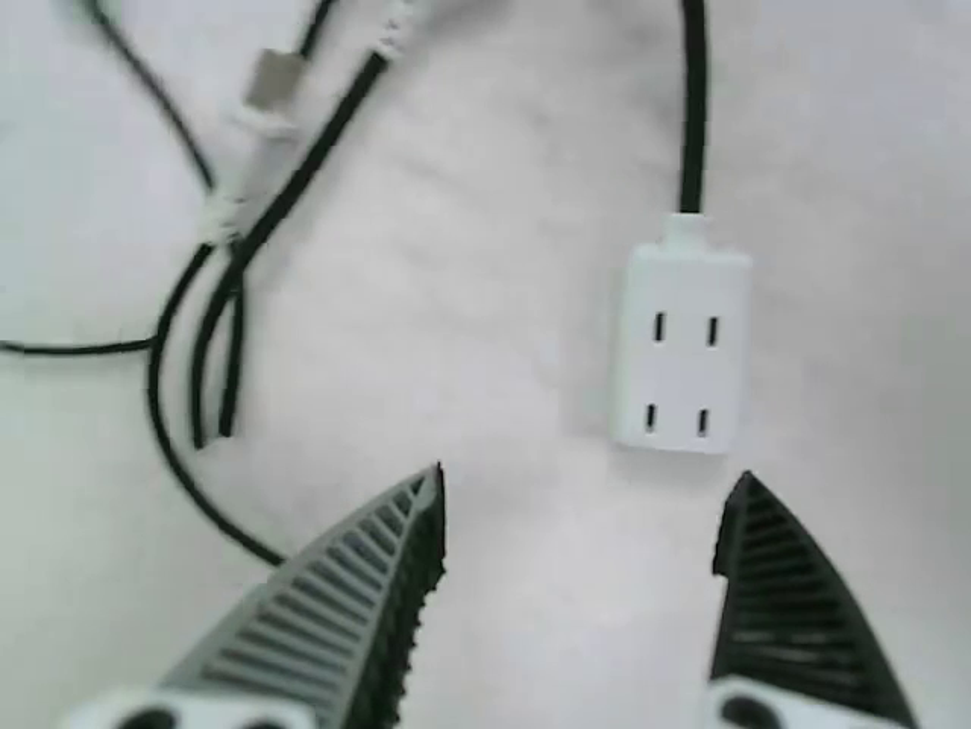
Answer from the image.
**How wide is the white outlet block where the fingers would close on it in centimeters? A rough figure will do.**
approx. 3cm

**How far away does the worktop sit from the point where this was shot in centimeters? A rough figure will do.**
approx. 18cm

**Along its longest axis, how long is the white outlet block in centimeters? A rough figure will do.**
approx. 6cm

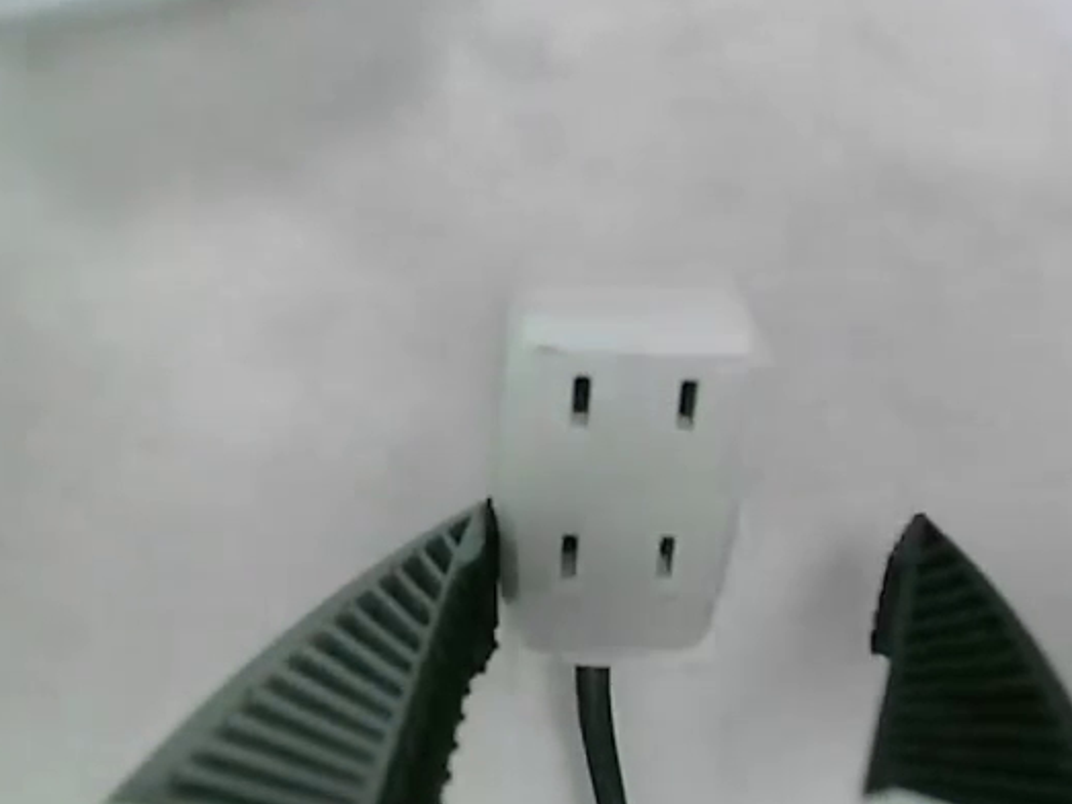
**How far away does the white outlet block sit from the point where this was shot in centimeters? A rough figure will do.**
approx. 11cm

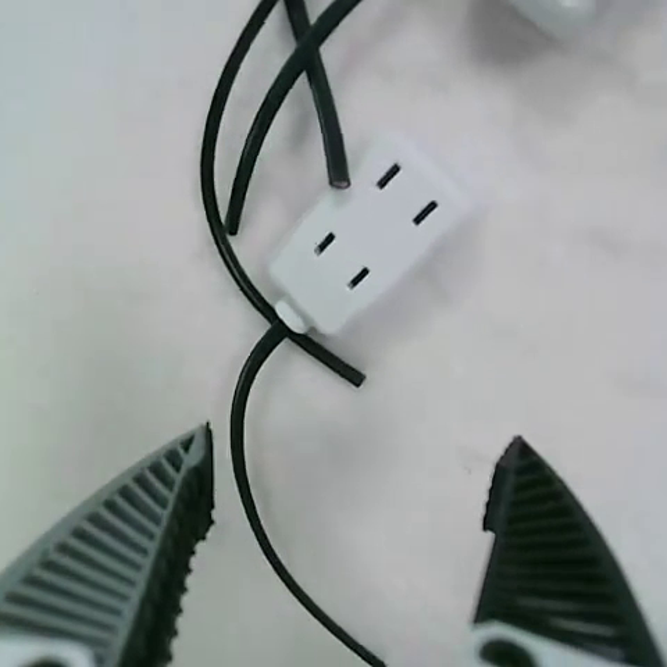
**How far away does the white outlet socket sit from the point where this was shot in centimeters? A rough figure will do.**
approx. 16cm

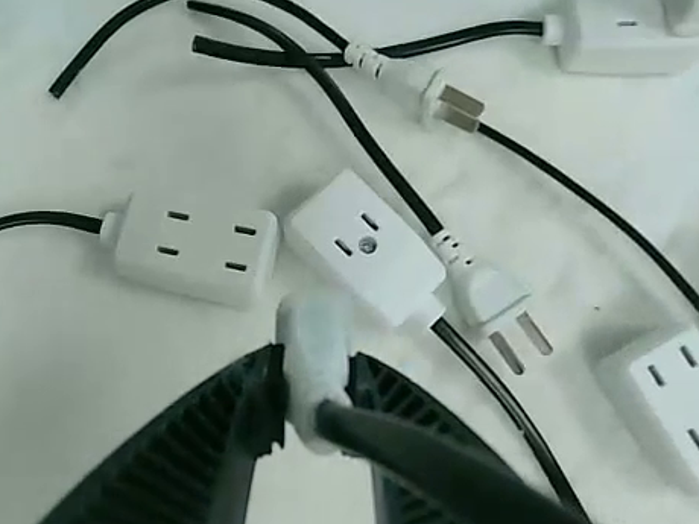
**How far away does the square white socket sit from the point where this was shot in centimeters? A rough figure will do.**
approx. 22cm

